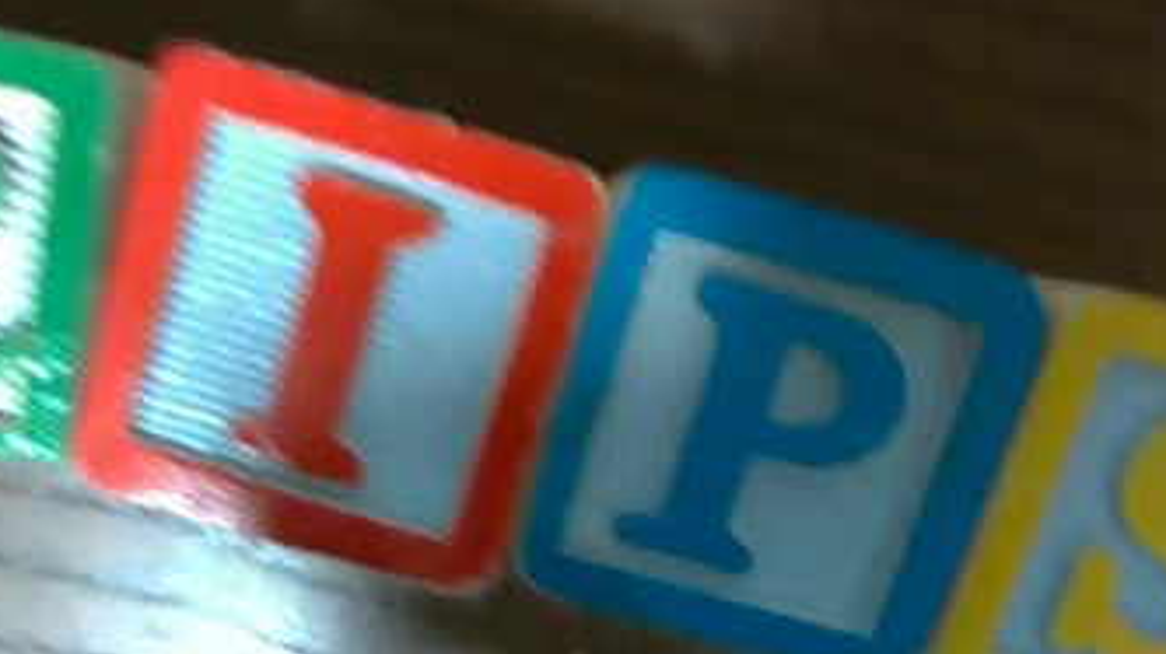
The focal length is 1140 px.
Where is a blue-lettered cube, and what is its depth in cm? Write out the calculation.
Pixel: (803, 365)
Edge pixels: (723, 641), (846, 218)
Apparent size = sqrt((846 - 723)**2 + (641 - 218)**2) = 441 px
Physical size ~ 3.0 cm
Depth = focal length * physical size / apparent size = 1140 * 3.0 / 441 = 7.8 cm
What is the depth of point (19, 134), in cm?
7.3
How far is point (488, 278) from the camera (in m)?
0.074
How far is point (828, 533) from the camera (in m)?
0.078
